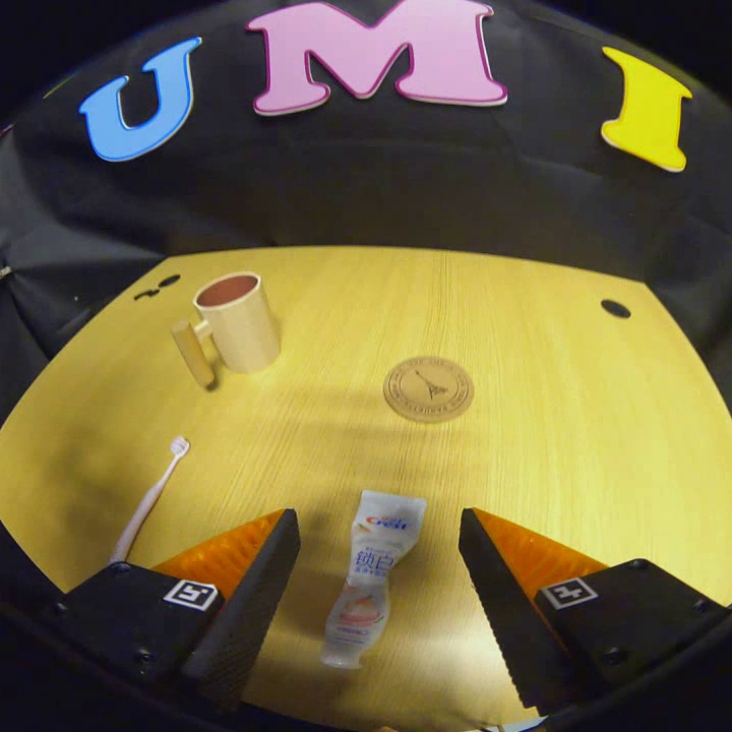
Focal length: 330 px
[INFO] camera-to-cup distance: 30 centimeters
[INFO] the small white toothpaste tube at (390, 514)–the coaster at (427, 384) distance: 16 centimeters
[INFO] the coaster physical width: 9 centimeters
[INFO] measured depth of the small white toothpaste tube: 21 centimeters
